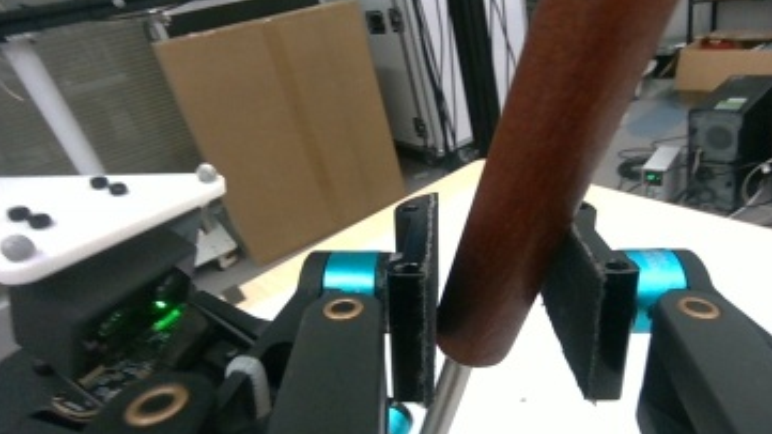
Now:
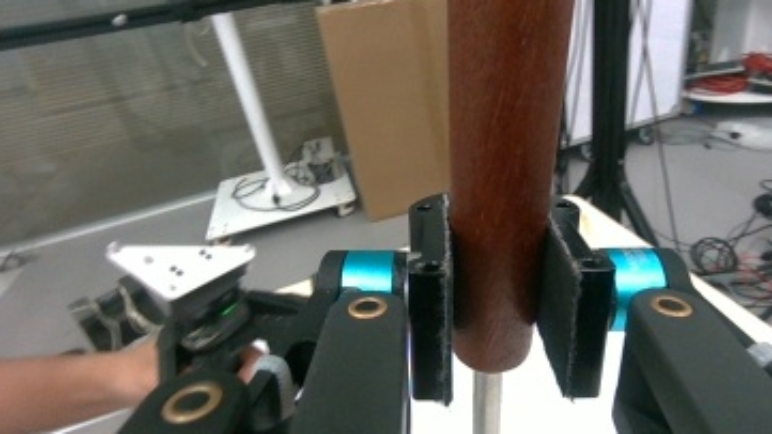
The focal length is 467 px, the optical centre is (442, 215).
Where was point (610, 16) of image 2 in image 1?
[467, 10]
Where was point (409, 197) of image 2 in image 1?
[298, 232]
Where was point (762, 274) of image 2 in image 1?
hidden
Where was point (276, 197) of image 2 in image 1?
hidden
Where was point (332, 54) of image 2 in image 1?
[182, 90]
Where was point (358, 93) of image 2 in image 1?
[220, 128]
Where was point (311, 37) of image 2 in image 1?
[150, 82]
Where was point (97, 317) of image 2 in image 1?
out of view
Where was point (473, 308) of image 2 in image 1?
on the gripper
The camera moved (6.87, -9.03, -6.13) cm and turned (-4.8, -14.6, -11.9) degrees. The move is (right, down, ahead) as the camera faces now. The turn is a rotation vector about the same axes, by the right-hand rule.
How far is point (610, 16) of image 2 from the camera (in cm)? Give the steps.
Match in image 1: (467, 10)
Lens distortion: small
Corrected for the turn = (467, 10) rotated by (4.8, 14.6, 11.9) degrees = (646, -29)
Shift in y = -29 − 16 = -45 px
Pixels from centre = -29 − 215 = -244 px
Depth = (focal length × move down − pixels from centre × move ahead) / shift = (467 × (-9.03) − (-244) × (-6.13)) / (-45) = (-4217.01 − 1495.72) / (-45) = -5712.73 / (-45) = 126.9 cm
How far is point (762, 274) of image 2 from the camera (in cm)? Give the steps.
Match in image 1: hidden, so can't triangulate
Depth ≈ 147.8 cm
